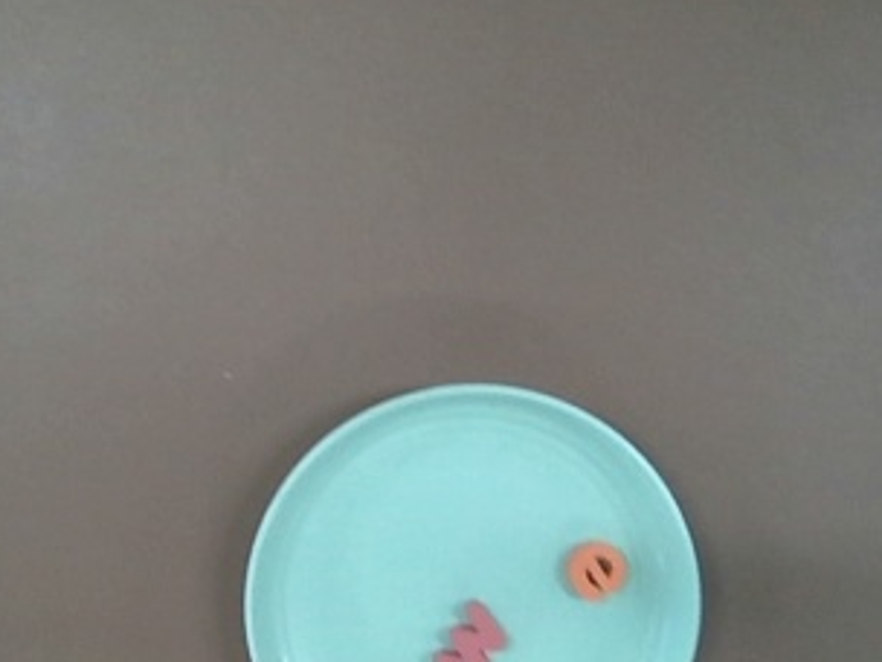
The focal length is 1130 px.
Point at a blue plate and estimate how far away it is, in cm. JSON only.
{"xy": [448, 497], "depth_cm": 50.6}
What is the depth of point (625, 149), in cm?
48.3
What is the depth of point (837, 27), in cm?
47.0
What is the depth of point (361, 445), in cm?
49.5
